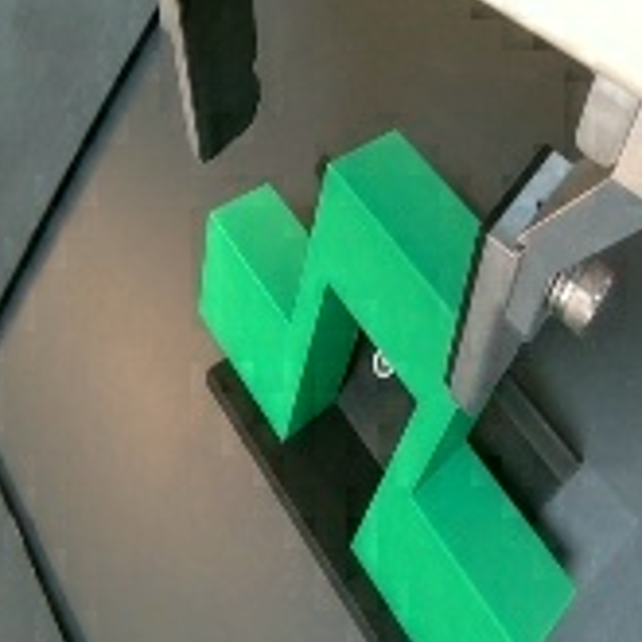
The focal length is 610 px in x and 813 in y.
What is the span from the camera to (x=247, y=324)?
0.787 ft

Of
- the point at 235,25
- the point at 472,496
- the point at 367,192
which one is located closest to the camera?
the point at 235,25

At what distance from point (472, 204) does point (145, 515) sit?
0.20m

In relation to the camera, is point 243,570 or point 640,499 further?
point 243,570

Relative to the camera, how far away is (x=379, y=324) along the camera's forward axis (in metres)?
0.18

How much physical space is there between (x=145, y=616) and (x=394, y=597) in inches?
5.86

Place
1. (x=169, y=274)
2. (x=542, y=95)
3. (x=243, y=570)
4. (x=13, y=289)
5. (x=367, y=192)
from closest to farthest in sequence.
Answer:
(x=367, y=192) < (x=542, y=95) < (x=243, y=570) < (x=169, y=274) < (x=13, y=289)

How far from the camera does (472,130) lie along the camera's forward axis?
0.844ft

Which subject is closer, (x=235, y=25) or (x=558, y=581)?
(x=235, y=25)

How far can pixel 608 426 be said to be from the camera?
0.23m

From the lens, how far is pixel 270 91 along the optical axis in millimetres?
300

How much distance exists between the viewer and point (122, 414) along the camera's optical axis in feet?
1.05

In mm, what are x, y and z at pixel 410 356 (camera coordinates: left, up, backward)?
(-25, -8, -175)

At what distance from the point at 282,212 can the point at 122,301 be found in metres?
0.12

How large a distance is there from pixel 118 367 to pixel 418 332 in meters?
0.21

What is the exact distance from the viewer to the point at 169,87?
0.33 metres

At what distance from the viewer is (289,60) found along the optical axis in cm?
29.7

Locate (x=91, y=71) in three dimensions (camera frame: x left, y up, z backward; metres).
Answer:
(0.125, 0.101, -0.329)

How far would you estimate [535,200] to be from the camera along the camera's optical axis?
0.11m

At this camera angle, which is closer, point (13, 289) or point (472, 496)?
point (472, 496)

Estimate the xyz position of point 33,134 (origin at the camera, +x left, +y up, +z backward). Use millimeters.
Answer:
(159, 77, -333)

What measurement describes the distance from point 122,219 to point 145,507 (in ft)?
0.39

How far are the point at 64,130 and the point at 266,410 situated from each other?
0.18m
